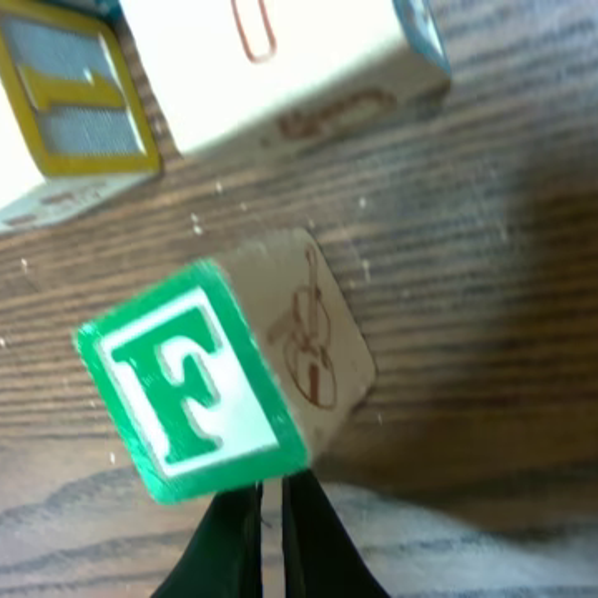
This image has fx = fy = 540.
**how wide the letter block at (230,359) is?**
0.041 m

